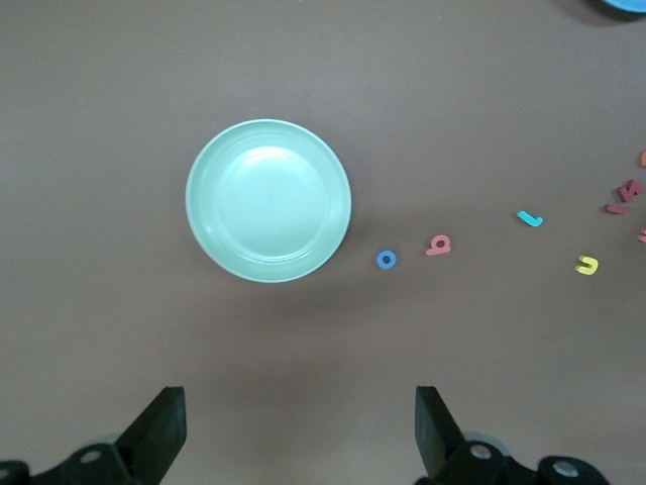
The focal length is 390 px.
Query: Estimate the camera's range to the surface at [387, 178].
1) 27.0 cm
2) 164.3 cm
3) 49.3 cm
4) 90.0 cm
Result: 3
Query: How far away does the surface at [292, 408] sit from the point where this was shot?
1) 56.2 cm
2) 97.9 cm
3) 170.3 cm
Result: 1
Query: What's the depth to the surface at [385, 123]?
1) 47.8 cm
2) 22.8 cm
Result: 1
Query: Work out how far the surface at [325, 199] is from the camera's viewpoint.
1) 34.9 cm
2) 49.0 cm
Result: 2
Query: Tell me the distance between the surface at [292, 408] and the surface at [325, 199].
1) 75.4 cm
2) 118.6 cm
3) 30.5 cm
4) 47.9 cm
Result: 3
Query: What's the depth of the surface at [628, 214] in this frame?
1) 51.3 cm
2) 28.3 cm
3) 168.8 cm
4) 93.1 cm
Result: 1
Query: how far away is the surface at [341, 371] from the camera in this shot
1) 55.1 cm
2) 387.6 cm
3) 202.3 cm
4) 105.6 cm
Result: 1
